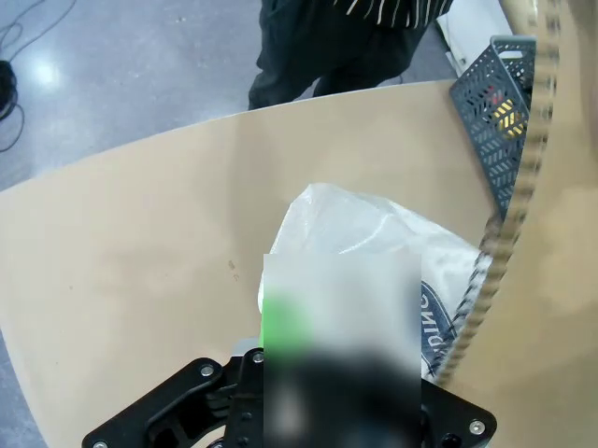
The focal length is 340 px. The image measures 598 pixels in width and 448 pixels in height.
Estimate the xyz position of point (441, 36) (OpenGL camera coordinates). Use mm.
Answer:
(825, 1107, -1615)

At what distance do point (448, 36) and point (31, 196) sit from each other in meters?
1.947

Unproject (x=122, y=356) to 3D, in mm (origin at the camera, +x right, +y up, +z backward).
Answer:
(-195, -141, -323)

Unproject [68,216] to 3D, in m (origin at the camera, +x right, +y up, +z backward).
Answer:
(-0.268, 0.015, -0.332)

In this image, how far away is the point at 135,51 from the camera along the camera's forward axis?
4.241 feet

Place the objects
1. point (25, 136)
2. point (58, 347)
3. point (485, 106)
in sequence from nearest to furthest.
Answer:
point (58, 347)
point (485, 106)
point (25, 136)

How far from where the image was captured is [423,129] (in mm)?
432

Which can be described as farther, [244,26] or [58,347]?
[244,26]

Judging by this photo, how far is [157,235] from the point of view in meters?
0.351

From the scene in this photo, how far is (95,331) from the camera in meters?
0.320

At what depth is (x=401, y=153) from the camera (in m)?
0.419

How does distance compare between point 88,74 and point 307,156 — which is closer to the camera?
point 307,156

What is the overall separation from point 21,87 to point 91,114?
526 millimetres

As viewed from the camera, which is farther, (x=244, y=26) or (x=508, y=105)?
(x=244, y=26)

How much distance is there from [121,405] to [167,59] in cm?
144.1

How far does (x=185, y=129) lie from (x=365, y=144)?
22.2 cm

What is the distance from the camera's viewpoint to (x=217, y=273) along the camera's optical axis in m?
0.357

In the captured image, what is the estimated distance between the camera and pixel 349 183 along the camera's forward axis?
15.74 inches

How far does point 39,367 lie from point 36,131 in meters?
1.374

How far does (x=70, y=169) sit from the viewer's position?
33.8 centimetres

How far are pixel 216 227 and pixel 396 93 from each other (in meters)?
0.301

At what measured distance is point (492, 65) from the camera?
33.1 cm

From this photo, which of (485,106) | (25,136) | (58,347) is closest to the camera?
(58,347)
